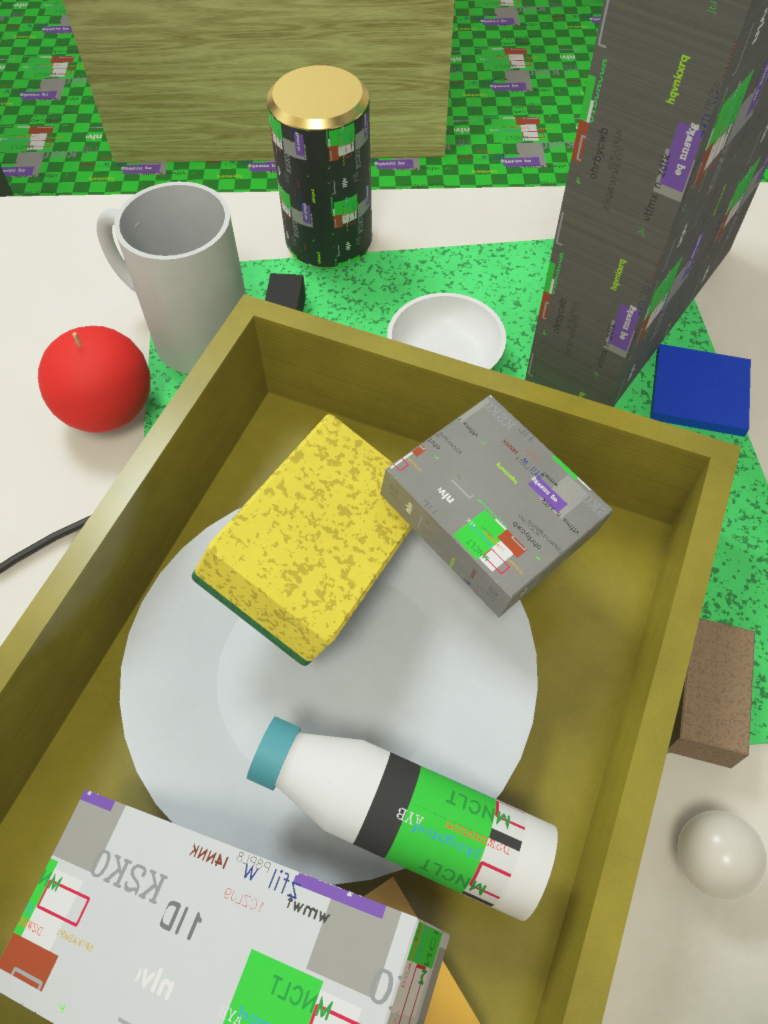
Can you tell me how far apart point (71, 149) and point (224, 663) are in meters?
1.655

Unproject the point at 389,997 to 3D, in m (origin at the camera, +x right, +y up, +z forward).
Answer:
(0.002, -0.168, 0.293)

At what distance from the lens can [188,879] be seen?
341mm

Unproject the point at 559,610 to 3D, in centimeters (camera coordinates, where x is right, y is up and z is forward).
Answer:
(10.0, -5.6, 48.3)

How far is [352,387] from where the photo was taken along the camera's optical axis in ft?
1.724

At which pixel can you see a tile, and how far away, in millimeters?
[701,390], 559 millimeters

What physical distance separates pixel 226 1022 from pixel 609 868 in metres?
0.159

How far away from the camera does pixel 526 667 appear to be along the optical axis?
1.451ft

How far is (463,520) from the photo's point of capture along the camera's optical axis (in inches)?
16.38

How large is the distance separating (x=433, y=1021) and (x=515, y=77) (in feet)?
6.428

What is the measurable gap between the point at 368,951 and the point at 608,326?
1.161 feet

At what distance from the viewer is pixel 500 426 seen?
44.5cm

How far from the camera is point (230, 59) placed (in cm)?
156.1

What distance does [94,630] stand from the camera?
0.450 m

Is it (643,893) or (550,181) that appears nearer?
(643,893)

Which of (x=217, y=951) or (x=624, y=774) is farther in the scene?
(x=624, y=774)

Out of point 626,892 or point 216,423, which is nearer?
point 626,892

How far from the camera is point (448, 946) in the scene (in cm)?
39.5
